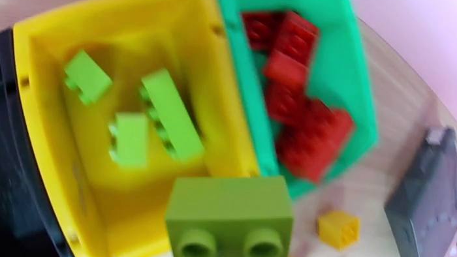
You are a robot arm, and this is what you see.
The yellow bin @ <137, 32>, the light green lego @ <159, 93>: which is bigger in real life?
yellow bin
So if the adjoining green bin @ <339, 81> were to go to where the yellow bin @ <137, 32> is, what's that move in the camera's left/right, up/down and forward/back? Give it in cm. Positive means right and up and forward.
[-16.6, +2.9, -3.6]
Moving the light green lego @ <159, 93> horizontally to reach the adjoining green bin @ <339, 81>: right or left?
right
